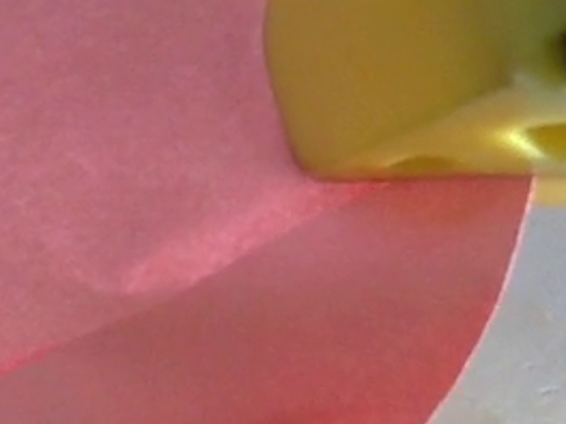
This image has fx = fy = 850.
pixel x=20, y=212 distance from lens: 5 inches
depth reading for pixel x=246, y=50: 5 inches
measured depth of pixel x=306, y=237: 5 inches
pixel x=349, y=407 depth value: 5 inches
